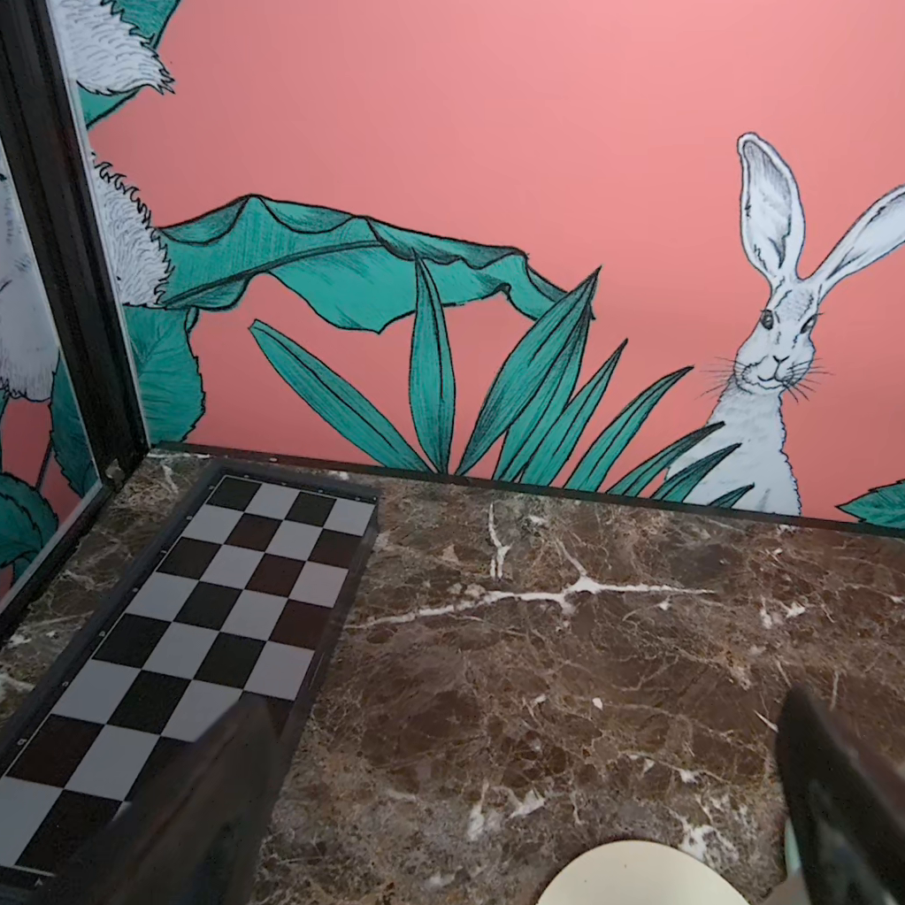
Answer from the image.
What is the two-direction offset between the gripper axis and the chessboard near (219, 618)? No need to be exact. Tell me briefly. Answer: It's 17 cm left and 17 cm down.
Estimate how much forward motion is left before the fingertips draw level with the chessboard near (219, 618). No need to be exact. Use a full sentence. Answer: The gripper's remaining advance to be level with the chessboard near (219, 618) is 18 cm.
